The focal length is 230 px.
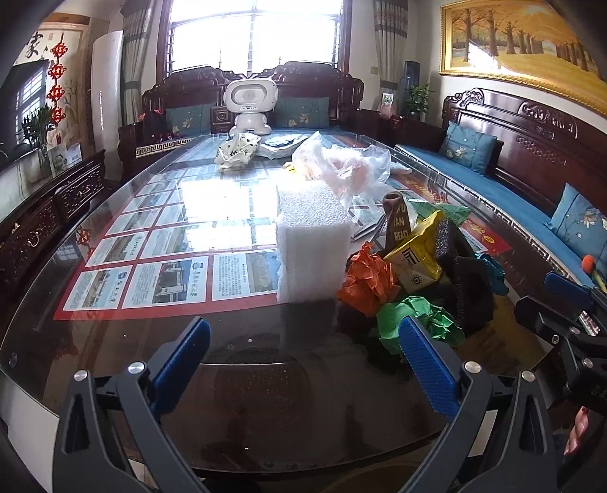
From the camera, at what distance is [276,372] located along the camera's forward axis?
0.502 ft

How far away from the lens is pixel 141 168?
1426mm

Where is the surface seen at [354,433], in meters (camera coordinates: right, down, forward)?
(0.032, 0.116, 0.115)

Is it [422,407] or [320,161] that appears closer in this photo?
[422,407]

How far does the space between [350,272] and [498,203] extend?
1050 mm

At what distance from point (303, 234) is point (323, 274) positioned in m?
0.042

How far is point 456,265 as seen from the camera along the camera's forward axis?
181mm

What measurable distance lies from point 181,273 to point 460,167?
5.464 ft

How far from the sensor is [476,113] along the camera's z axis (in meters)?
1.188

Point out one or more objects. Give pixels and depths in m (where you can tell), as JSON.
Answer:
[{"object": "spotted bag", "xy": [237, 150], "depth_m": 0.524}, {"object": "clear plastic bag", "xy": [342, 167]}, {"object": "white foam block", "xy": [313, 243], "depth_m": 0.165}, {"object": "glass table", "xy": [228, 379]}, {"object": "yellow packet", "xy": [415, 254], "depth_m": 0.196}]

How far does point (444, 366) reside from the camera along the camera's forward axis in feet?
0.214

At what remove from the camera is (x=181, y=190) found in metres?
0.421

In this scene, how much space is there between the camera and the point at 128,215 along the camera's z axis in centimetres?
33.2

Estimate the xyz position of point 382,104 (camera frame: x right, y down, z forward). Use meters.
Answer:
(0.712, -1.352, 1.730)

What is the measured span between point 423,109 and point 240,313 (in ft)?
7.738

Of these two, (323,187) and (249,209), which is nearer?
(323,187)

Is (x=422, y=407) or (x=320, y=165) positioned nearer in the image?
(x=422, y=407)

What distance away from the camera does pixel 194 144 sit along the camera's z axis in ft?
2.861
